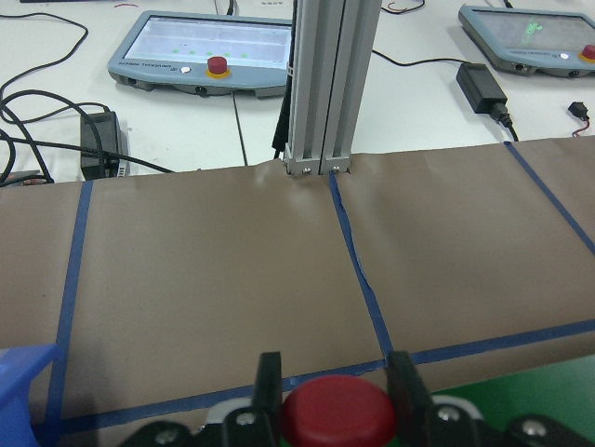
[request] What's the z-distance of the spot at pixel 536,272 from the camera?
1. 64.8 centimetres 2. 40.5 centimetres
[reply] 2
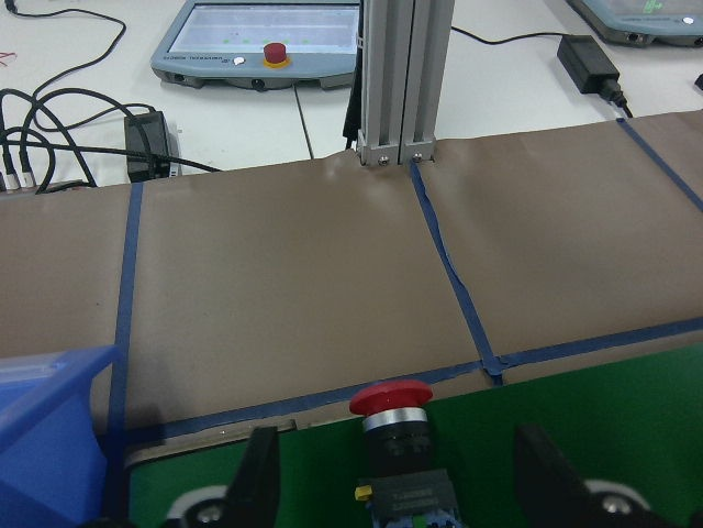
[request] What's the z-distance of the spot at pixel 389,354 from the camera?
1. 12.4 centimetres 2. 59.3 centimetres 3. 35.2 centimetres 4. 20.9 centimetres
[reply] 3
